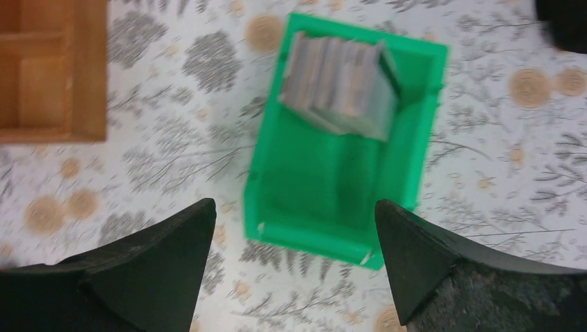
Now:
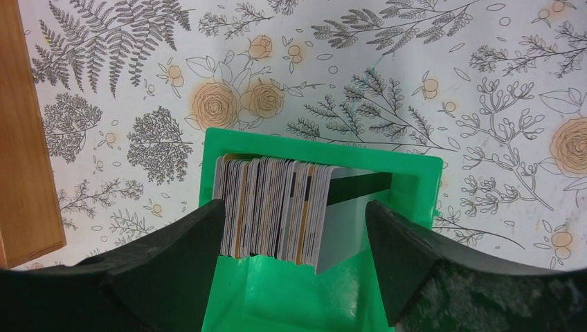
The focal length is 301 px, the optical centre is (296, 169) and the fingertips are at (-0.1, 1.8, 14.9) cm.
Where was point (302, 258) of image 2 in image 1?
[351, 109]
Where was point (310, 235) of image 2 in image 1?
[359, 92]
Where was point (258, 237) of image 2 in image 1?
[319, 92]
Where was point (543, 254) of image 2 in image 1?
[503, 166]
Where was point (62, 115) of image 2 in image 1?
[128, 29]
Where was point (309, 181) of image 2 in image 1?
[359, 53]
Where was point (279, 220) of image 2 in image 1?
[335, 81]
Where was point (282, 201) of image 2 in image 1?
[338, 67]
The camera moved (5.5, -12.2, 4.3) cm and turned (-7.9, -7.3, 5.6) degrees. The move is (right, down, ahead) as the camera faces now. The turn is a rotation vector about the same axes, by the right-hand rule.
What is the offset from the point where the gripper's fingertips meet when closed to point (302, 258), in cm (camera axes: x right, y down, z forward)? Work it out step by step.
Same point in image 1: (351, 109)
Lens distortion: small
With the camera's turn undone = (351, 109) rotated by (7.9, 7.3, -5.6) degrees = (386, 54)
Parallax in y = 54 - 258 = -204 px
Pixels from centre = 54 - 169 = -115 px
Depth = (focal length * move down - pixels from centre * move ahead) / parallax = (301 * (-12.2) - (-115) * 4.3) / (-204) = (-3672.2 - (-494.5)) / (-204) = -3177.7 / (-204) = 15.6 cm
Right of the camera = (x - centre x) * depth / focal length = (302 - 296) * 15.6 / 301 = 0.3 cm
Down from the camera = (y - centre y) * depth / focal length = (258 - 169) * 15.6 / 301 = 4.6 cm
Offset = (right, down, depth) - fingertips = (0.3, 4.6, 15.6) - (-0.1, 1.8, 14.9) = (0.4, 2.8, 0.7) cm
Between the fingers? no
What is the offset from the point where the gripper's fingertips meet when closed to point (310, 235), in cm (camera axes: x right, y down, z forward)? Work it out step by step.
Same point in image 1: (359, 92)
Lens distortion: small
With the camera's turn undone = (359, 92) rotated by (7.9, 7.3, -5.6) degrees = (394, 34)
Parallax in y = 34 - 235 = -201 px
Pixels from centre = 34 - 169 = -135 px
Depth = (focal length * move down - pixels from centre * move ahead) / parallax = (301 * (-12.2) - (-135) * 4.3) / (-201) = (-3672.2 - (-580.5)) / (-201) = -3091.7 / (-201) = 15.4 cm
Right of the camera = (x - centre x) * depth / focal length = (310 - 296) * 15.4 / 301 = 0.7 cm
Down from the camera = (y - centre y) * depth / focal length = (235 - 169) * 15.4 / 301 = 3.4 cm
Offset = (right, down, depth) - fingertips = (0.7, 3.4, 15.4) - (-0.1, 1.8, 14.9) = (0.8, 1.6, 0.5) cm
Between the fingers? maybe
